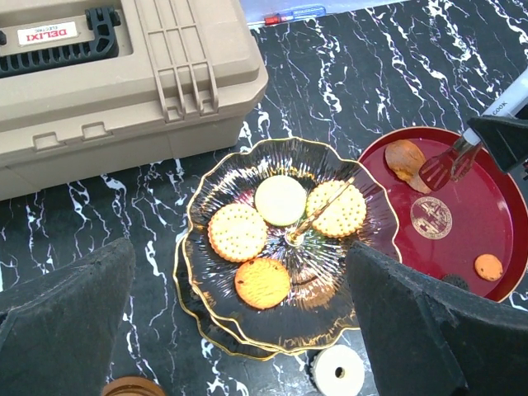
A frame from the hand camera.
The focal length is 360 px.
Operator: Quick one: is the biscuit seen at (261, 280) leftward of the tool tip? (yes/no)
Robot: No.
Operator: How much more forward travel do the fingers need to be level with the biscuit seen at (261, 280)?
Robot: 5.0 cm.
